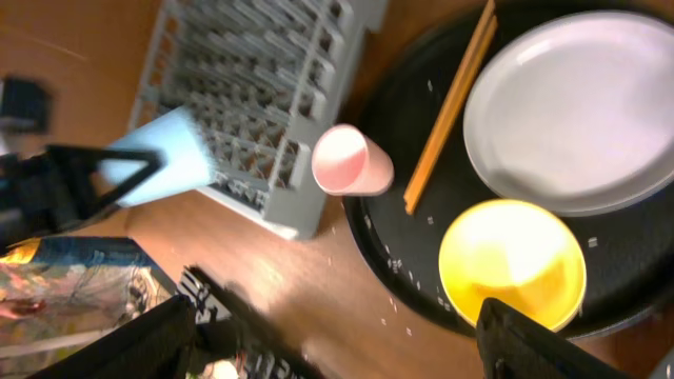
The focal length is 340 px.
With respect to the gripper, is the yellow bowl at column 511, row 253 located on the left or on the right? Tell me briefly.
For the yellow bowl, it's right.
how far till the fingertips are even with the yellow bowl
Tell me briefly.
Estimated 21.6 centimetres.
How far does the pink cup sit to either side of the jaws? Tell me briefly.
Maybe 2.0 centimetres right.
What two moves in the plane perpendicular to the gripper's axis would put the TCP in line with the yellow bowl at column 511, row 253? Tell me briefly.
Move the gripper 17.8 centimetres right and 13.2 centimetres down.
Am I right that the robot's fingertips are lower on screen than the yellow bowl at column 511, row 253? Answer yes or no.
Yes.
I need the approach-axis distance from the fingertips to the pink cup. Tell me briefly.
33.0 centimetres.
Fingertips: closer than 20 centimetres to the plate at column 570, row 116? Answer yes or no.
no
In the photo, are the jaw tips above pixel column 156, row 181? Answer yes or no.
No.
